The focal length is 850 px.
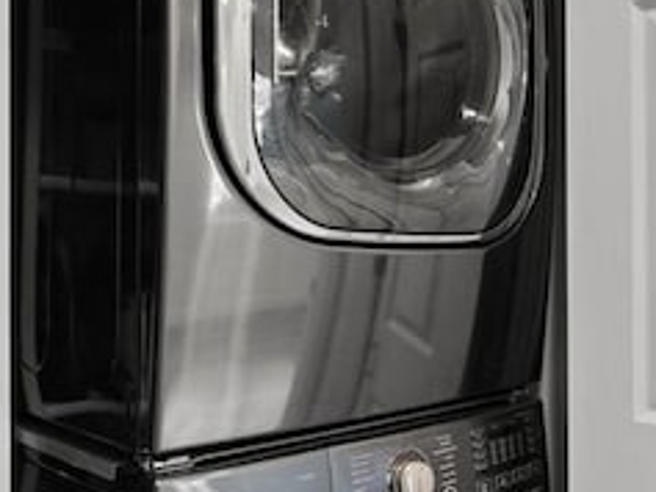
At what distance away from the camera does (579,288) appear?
1.34m

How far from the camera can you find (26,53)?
1185mm

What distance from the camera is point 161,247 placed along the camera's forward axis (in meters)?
0.90

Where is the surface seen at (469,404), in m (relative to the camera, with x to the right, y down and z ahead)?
(0.21, 0.23, 1.21)

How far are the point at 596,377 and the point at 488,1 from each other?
610 mm

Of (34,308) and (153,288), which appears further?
(34,308)

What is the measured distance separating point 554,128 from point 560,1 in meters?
0.23

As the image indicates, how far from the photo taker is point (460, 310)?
3.78 feet

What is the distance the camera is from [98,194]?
100 centimetres

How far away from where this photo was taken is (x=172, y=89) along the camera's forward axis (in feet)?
2.96

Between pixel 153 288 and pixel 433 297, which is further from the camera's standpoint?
pixel 433 297

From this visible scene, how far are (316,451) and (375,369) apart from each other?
0.12m

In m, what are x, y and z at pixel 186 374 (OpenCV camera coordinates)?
(-0.14, 0.13, 0.92)

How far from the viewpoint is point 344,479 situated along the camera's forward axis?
103 cm

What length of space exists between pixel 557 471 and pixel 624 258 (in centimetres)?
42

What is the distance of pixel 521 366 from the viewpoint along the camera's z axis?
1260 mm

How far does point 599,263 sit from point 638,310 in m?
0.10

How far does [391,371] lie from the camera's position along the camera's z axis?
1.09 metres

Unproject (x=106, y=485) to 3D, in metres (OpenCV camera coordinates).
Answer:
(-0.23, 0.26, 1.00)

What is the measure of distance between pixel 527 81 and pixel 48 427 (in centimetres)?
80
